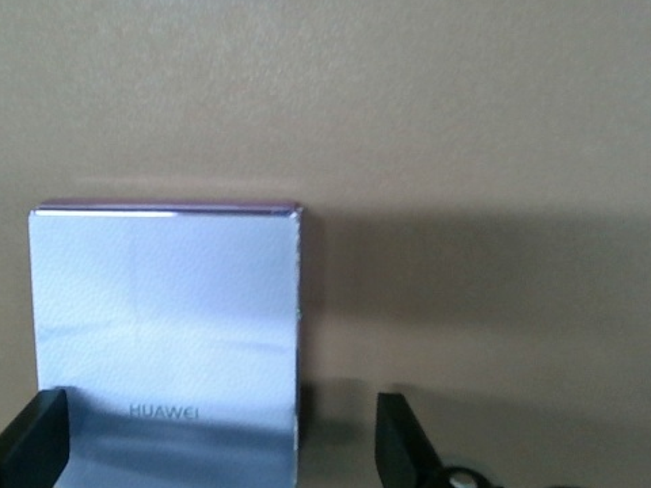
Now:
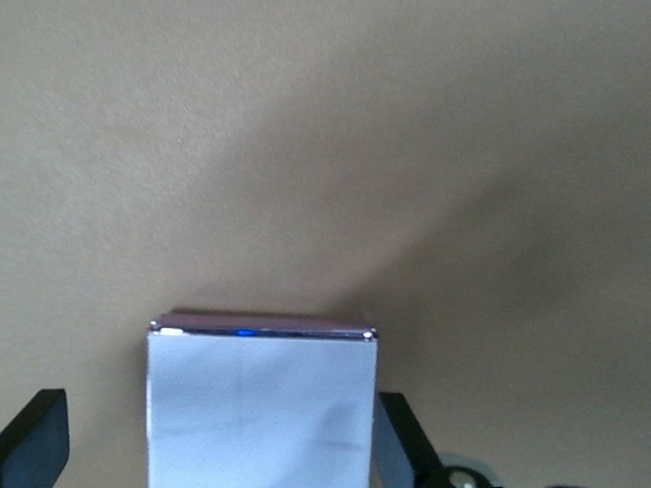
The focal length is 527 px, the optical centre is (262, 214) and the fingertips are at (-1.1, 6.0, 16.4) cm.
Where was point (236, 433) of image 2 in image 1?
[133, 332]
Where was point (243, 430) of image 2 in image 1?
[141, 329]
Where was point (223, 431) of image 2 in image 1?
[117, 331]
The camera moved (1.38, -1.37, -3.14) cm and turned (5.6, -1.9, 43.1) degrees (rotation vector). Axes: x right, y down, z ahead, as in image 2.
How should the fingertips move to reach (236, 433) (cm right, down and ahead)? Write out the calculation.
In image 1: (133, 332)
Lens distortion: small
Without the rotation = (133, 332) rotated by (-5.6, 1.9, -43.1) degrees = (283, 435)
Shift in x = 283 - 236 = 47 px
Pixels from centre = 283 - 262 = 21 px
Depth = (focal length * move right - pixels from centre * move ahead) / shift = (527 * 1.38 - 21 * (-3.14)) / 47 = (727.26 - (-65.94)) / 47 = 793.2 / 47 = 16.9 cm
Right of the camera = (x - centre x) * depth / focal length = (236 - 262) * 16.9 / 527 = -0.8 cm
Down from the camera = (y - centre y) * depth / focal length = (433 - 214) * 16.9 / 527 = 7.0 cm
Offset = (right, down, depth) - fingertips = (-0.8, 7.0, 16.9) - (-1.1, 6.0, 16.4) = (0.3, 1.0, 0.5) cm
Would closing now pinch that exact spot? maybe
